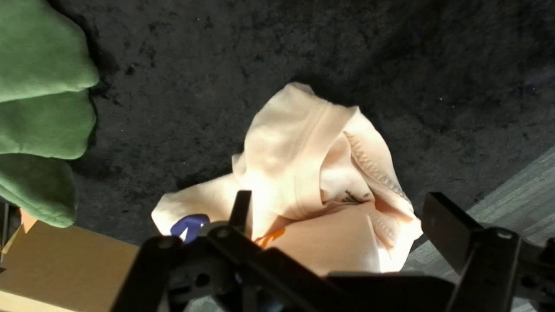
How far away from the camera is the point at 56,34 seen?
0.19 meters

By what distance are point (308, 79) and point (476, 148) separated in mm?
140

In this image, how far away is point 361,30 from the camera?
194mm

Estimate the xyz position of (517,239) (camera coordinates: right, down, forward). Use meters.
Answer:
(0.084, 0.029, 0.112)

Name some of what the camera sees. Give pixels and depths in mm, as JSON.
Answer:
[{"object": "peach cloth", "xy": [291, 147], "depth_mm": 197}]

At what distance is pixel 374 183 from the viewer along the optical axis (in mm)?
244

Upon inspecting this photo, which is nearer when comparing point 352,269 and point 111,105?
point 352,269

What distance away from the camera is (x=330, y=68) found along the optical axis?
0.690 feet

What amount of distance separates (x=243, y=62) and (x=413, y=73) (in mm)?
112

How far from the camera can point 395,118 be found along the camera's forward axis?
0.751ft

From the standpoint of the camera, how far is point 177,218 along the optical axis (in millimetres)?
232

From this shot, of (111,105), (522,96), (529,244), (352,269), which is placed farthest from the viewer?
(111,105)

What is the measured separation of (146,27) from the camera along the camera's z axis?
0.660 feet

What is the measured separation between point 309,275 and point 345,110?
0.13 metres

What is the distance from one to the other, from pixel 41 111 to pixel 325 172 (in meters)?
0.19

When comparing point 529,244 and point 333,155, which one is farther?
point 333,155

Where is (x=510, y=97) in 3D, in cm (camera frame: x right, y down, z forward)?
(15.6, -4.1, 21.5)

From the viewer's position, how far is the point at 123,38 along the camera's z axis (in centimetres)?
20.7
